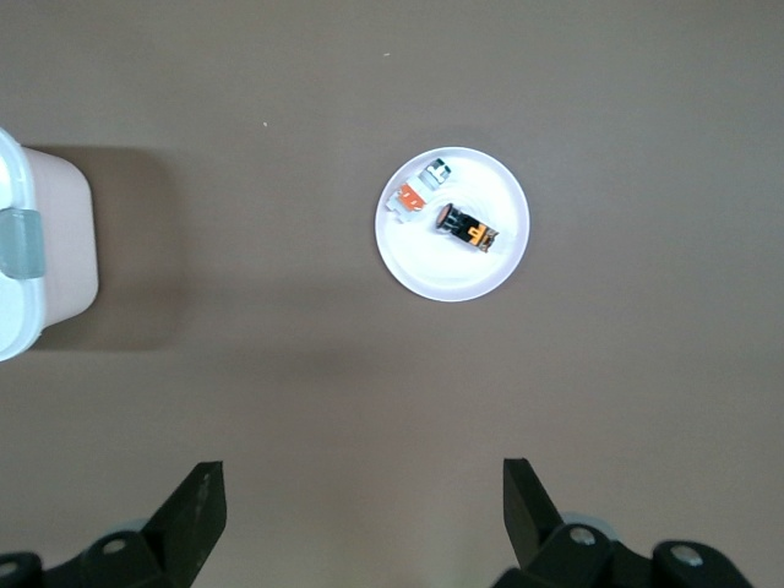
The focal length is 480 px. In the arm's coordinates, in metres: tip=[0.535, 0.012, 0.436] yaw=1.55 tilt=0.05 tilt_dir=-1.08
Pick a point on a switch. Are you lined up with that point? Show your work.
Switch: at (468, 228)
Where the gripper would land: (396, 295)
Offset right in the picture ≈ 0.085 m
Offset up in the picture ≈ 0.084 m
Picture right, in the arm's axes = (cos(yaw), sin(yaw)) = (cos(1.55), sin(1.55)) = (0.021, 1.000)
Picture up, in the arm's axes = (-sin(yaw), cos(yaw)) = (-1.000, 0.021)
Move = offset right × picture right + offset up × picture up = 0.085 × (0.021, 1.000) + 0.084 × (-1.000, 0.021) = (-0.082, 0.087) m
Target = tip + move = (0.535, 0.012) + (-0.082, 0.087) = (0.453, 0.099) m
Distance to move = √((-0.082)² + 0.087²) = 0.120 m
Lined up (within 0.02 m)? 0.120 ≥ 0.02, so no
